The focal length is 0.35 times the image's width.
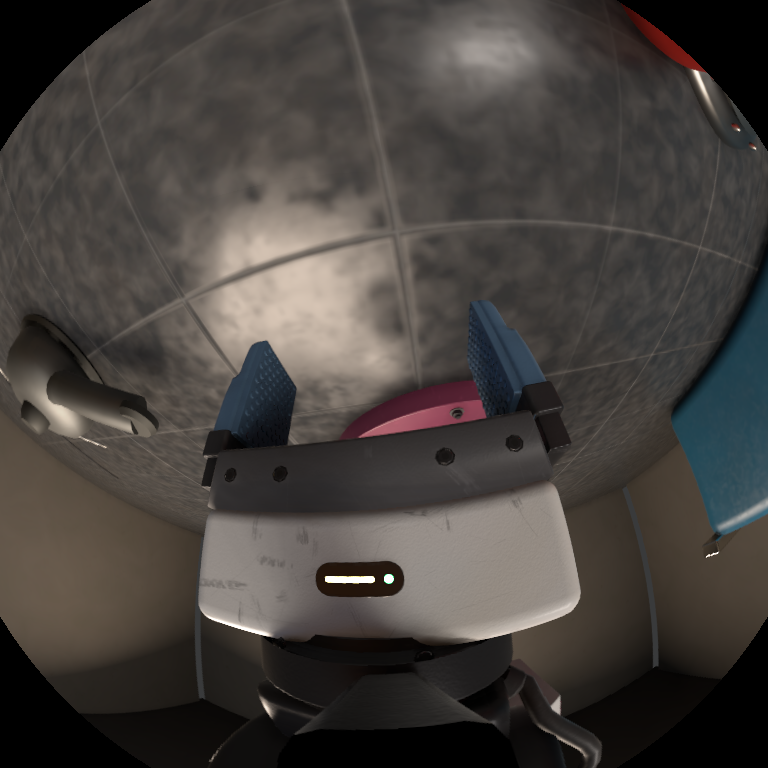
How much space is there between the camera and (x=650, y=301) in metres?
0.316

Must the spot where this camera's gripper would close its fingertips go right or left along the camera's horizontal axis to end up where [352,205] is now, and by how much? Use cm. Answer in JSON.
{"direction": "left", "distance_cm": 2.7}

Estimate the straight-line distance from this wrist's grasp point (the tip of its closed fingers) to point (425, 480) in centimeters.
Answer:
8.3

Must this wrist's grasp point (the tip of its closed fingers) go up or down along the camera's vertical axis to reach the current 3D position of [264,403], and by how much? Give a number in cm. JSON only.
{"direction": "down", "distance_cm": 2.6}

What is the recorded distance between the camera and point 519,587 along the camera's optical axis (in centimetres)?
3.8

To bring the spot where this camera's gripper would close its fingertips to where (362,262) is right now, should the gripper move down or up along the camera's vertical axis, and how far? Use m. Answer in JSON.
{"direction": "up", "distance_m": 0.123}

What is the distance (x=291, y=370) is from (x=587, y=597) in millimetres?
3180

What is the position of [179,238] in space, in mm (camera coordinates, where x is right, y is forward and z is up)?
(-247, 227, 176)

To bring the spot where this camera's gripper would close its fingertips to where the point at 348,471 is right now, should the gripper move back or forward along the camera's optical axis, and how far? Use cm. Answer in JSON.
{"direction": "back", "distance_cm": 6.6}

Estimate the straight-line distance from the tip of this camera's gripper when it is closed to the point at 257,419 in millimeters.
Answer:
62

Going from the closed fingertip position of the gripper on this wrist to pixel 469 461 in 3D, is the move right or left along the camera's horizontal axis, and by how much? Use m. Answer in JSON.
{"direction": "right", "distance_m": 0.026}

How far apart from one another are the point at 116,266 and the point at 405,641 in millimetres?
483

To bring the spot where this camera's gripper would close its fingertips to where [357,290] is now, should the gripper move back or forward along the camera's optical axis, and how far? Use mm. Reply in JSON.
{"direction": "forward", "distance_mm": 188}

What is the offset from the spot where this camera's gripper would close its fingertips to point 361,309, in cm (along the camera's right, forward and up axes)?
(-2.3, 21.0, 7.9)

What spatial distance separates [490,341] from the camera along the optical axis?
0.094m

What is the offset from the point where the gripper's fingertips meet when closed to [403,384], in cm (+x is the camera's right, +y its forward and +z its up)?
(3.9, 32.9, -1.8)

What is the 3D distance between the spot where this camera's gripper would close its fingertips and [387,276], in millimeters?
208

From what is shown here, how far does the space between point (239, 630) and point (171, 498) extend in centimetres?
222.2

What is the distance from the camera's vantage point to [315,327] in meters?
0.356

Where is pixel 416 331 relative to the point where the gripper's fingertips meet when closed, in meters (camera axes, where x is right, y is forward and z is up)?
(0.051, 0.243, 0.056)
